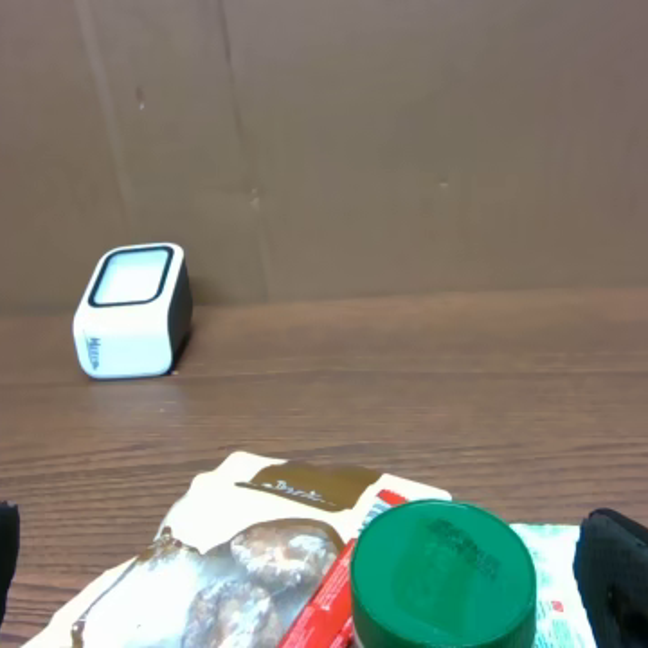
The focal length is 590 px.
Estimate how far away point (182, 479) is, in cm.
39.7
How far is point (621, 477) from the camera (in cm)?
34.6
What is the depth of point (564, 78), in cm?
51.7
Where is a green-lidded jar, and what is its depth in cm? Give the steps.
Location: (441, 560)
Opposite edges: (351, 574), (533, 574)
Apparent size = 533 − 351 = 182 px
Real size ≈ 6.2 cm
Depth = focal length × real size ÷ apparent size = 590 × 6.2 ÷ 182 = 20.1 cm
